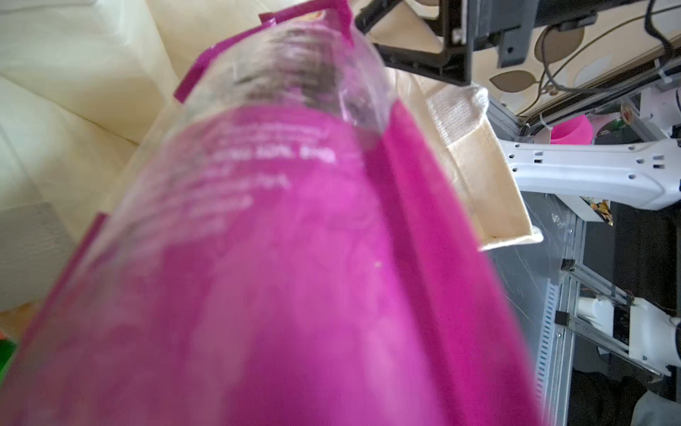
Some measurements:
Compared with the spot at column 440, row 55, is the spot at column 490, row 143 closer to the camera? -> no
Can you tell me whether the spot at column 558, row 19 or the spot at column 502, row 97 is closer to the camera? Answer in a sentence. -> Looking at the spot at column 558, row 19 and the spot at column 502, row 97, the camera sits closer to the spot at column 558, row 19.
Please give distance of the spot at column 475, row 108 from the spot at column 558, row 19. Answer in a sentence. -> The direct distance between the spot at column 475, row 108 and the spot at column 558, row 19 works out to 2.2 in.
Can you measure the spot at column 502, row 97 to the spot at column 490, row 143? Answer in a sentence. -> From the spot at column 502, row 97 to the spot at column 490, row 143 it is 22.4 in.
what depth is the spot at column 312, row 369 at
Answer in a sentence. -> The distance between the lens and the spot at column 312, row 369 is 2.3 in.
